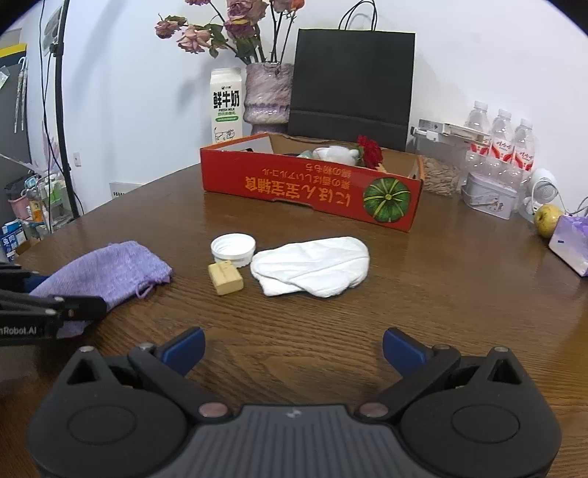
Input: Along the viewing direction, how far away is the fluffy lilac towel? A rough figure will do. Spell it out.
Output: twenty centimetres
Input: Would you say the cork block is wider than 5.5 centimetres? Answer yes or no.
Output: no
Input: Identify whichever of the black paper bag and the cork block lies farther from the camera.
Output: the black paper bag
